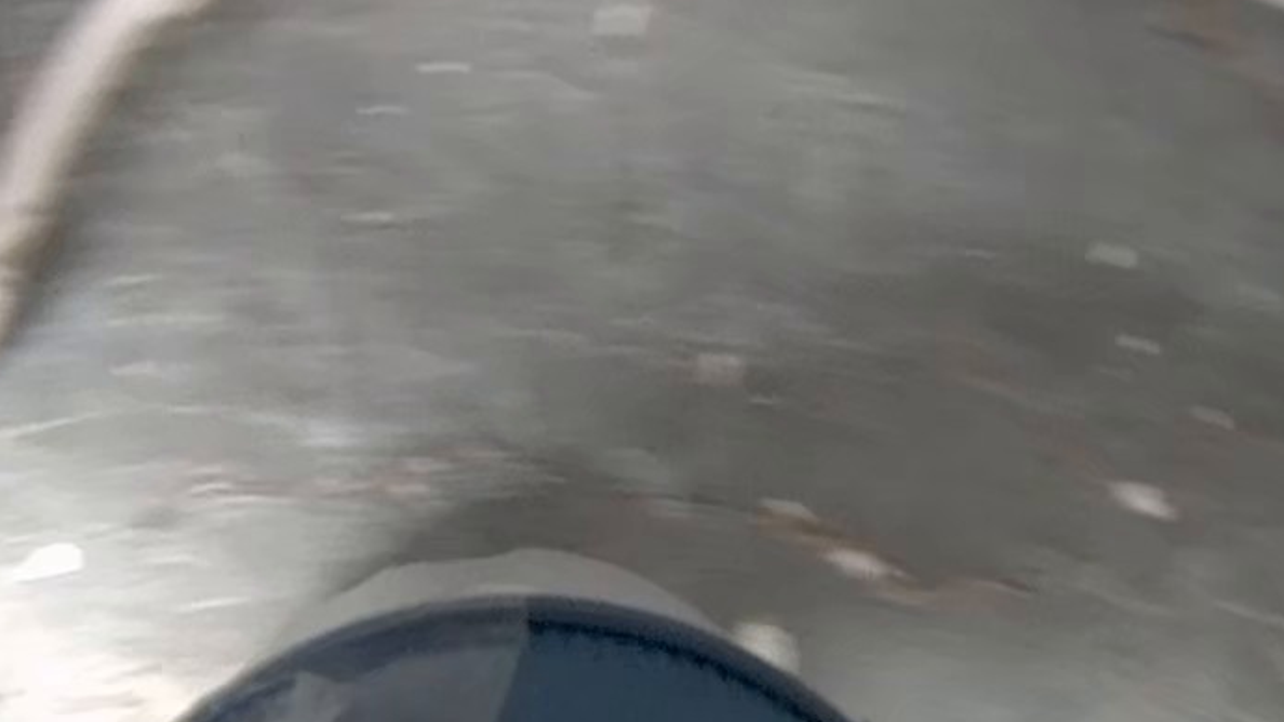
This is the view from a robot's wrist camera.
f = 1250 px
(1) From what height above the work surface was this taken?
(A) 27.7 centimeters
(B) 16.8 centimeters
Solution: B
